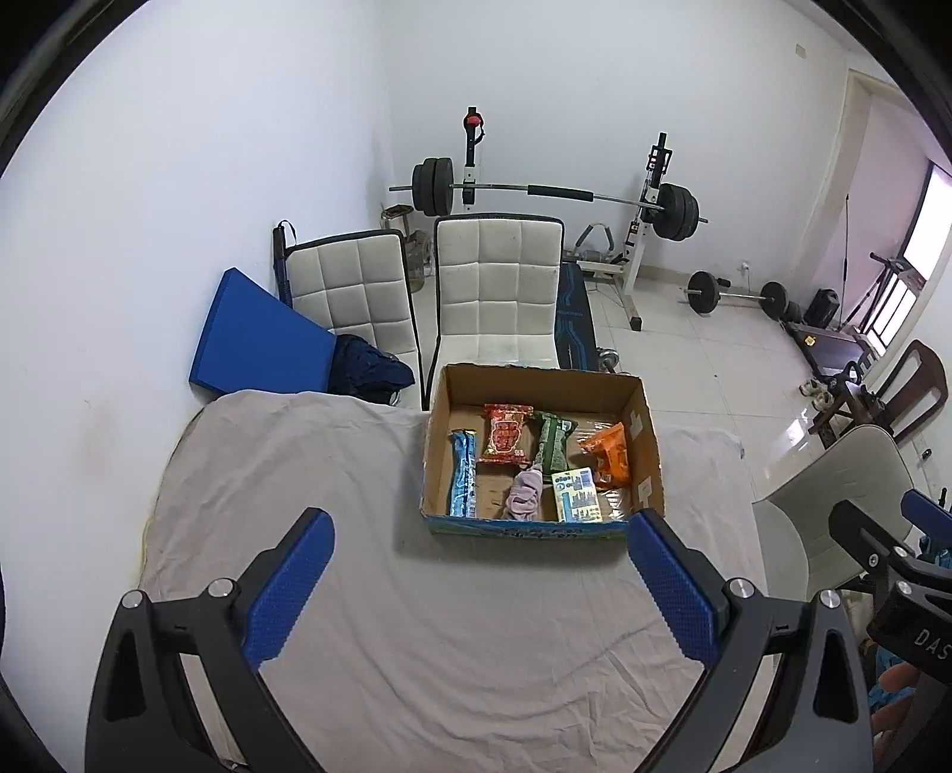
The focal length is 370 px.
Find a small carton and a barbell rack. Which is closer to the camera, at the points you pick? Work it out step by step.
Small carton: at (575, 497), depth ≈ 51.8 cm
Barbell rack: at (649, 197), depth ≈ 158.8 cm
Depths: 51.8 < 158.8
Closer: small carton
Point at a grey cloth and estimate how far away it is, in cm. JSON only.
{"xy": [417, 625], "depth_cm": 44.6}
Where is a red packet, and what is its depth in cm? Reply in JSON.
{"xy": [506, 442], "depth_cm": 59.9}
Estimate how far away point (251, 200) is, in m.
0.733
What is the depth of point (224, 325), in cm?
68.7
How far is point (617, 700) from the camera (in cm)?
36.7
